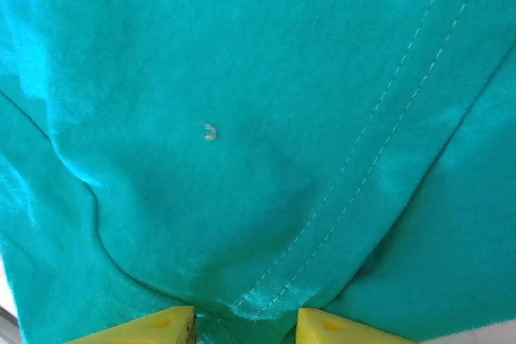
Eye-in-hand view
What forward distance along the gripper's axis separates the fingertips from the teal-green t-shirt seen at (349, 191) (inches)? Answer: The approach-axis offset between the TCP and the teal-green t-shirt is 0.2 in.
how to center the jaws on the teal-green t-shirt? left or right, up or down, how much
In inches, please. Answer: The lateral and vertical move bringing the gripper in line with the teal-green t-shirt is 1.0 in to the right and 1.5 in up.
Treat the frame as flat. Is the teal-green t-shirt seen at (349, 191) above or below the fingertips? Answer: The teal-green t-shirt seen at (349, 191) appears above the fingertips in the frame.
